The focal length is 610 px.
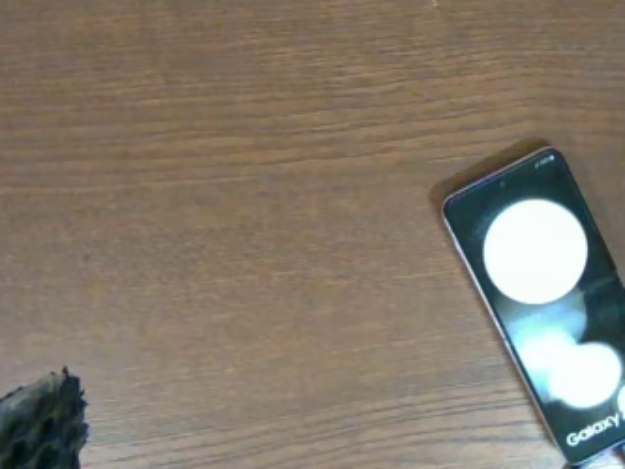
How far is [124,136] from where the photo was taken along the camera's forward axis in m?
0.33

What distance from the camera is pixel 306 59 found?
1.050 feet

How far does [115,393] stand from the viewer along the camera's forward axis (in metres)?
0.35

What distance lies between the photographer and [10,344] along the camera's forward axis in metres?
0.35

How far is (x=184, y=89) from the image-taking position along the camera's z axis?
1.067 feet

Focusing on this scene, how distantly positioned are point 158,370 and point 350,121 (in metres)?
0.17

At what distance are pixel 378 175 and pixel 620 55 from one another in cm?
14.7

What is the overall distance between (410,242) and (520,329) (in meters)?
0.08

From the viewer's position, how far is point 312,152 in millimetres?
326

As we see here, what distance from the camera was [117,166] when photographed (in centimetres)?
33.2

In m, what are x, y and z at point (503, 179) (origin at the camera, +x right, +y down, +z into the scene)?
(0.102, -0.029, 0.315)

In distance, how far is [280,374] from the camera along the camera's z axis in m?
0.34

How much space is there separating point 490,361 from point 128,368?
0.649 ft

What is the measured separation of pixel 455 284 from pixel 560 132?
0.10m

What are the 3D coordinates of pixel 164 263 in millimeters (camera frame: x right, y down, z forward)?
(-78, 15, 337)

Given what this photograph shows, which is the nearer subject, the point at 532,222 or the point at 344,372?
the point at 532,222

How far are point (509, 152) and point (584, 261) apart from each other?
0.07 metres

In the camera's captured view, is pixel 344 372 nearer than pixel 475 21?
No

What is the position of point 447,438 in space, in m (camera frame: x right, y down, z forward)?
(0.076, 0.114, 0.340)

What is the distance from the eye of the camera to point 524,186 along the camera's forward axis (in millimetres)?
315
